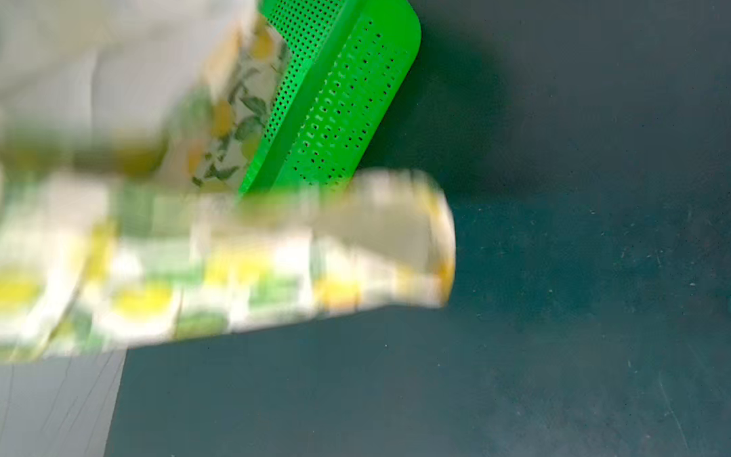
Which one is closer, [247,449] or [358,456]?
[358,456]

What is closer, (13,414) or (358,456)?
(358,456)

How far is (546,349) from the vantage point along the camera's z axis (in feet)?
0.890

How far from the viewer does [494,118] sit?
0.348m

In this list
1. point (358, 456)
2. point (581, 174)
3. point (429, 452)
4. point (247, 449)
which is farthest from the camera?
point (247, 449)

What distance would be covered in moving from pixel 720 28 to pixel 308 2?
0.442m

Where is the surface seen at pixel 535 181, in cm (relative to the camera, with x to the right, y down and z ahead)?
(12.1, -3.2, 30.7)

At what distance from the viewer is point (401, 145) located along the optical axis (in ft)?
1.371

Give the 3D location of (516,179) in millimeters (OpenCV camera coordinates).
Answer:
(111, -34, 320)

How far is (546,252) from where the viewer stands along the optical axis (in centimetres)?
28.8

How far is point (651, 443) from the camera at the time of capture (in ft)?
0.698

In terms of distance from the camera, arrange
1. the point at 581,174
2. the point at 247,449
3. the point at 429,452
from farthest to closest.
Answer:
the point at 247,449, the point at 429,452, the point at 581,174

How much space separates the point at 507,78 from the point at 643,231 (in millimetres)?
162

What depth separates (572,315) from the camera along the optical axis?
0.264 meters

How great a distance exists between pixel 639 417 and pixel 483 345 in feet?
0.368

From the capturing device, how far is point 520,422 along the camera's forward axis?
0.272 metres

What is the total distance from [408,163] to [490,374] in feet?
0.614

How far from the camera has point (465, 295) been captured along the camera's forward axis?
1.076ft

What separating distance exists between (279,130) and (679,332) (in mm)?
300

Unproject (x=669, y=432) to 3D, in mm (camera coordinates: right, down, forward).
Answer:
(161, 103, 207)

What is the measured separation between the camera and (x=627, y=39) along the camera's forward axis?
11.08 inches

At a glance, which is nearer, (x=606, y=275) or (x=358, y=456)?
(x=606, y=275)

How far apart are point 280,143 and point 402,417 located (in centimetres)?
21.4
